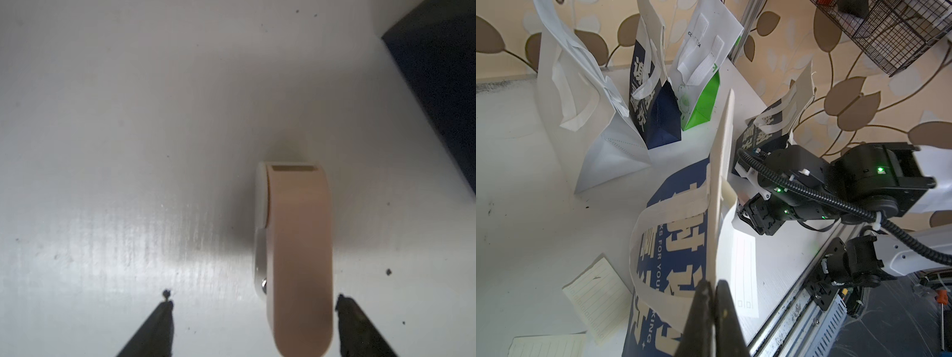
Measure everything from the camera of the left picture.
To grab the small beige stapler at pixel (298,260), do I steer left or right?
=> right
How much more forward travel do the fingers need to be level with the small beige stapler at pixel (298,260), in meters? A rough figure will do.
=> 0.01 m
